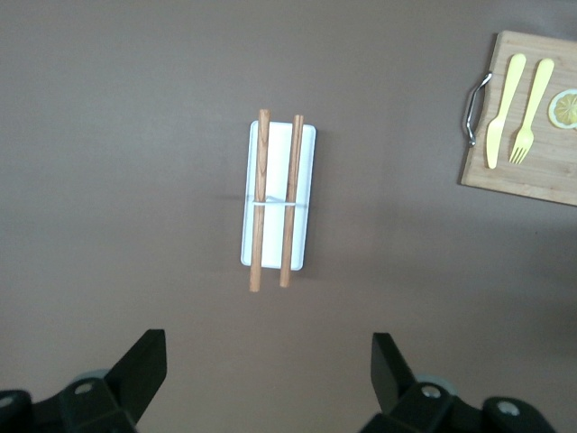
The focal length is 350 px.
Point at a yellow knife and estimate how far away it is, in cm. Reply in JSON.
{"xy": [517, 60], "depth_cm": 53.0}
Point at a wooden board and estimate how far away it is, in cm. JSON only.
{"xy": [545, 176], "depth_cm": 55.6}
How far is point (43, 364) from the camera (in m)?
0.641
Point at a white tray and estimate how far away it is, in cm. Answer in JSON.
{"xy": [279, 131], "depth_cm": 55.7}
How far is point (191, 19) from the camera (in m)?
0.549
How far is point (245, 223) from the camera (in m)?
0.579
